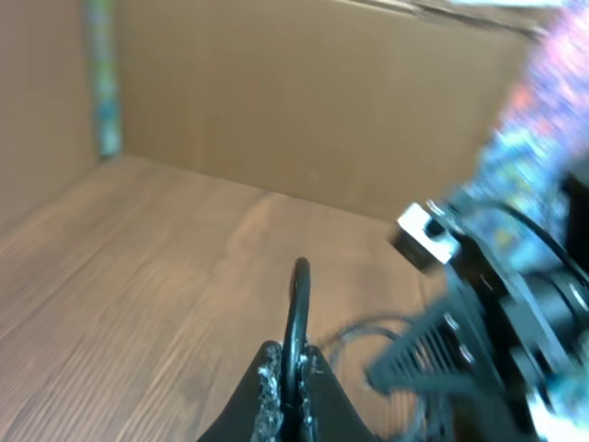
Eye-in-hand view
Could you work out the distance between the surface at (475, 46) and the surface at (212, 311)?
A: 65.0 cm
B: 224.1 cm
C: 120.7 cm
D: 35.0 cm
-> A
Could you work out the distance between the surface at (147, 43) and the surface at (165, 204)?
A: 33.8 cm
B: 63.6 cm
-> A
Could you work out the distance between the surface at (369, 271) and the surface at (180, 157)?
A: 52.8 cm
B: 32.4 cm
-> A
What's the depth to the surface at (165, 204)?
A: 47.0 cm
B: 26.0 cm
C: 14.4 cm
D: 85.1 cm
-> D
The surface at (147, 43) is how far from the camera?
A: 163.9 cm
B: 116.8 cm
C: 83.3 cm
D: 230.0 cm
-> C
